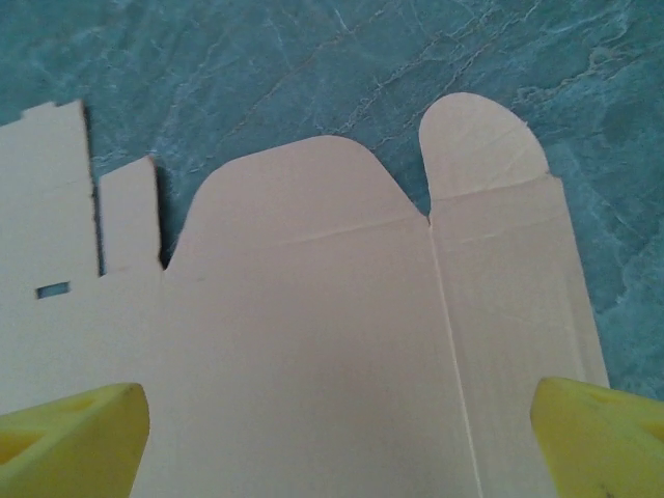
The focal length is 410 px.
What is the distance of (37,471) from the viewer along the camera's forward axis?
6.2 centimetres

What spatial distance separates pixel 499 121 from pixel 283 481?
0.471 feet

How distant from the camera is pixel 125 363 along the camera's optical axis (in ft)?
0.551

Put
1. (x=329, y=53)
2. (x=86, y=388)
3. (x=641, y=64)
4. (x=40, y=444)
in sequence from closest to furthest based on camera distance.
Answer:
(x=40, y=444) → (x=641, y=64) → (x=329, y=53) → (x=86, y=388)

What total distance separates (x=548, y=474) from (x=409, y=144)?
4.37 inches

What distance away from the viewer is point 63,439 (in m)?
0.067

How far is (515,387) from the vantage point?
12.3 cm

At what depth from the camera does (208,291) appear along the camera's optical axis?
0.159 metres

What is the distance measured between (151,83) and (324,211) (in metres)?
0.102

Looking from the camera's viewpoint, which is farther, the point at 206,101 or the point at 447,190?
the point at 206,101

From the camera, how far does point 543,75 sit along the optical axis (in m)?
0.129

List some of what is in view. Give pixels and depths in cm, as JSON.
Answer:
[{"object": "box", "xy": [311, 342], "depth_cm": 14.4}, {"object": "bare table", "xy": [311, 73], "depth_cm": 15.4}]

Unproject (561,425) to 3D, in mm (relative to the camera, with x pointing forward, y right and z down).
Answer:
(83, 46, 37)

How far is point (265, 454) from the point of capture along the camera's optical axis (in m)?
0.145

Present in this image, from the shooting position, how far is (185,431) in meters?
0.156

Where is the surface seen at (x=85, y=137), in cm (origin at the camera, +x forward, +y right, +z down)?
(18.7, -11.6, -5.0)

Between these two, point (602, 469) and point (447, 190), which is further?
point (447, 190)

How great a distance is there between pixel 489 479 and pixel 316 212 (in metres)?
0.103
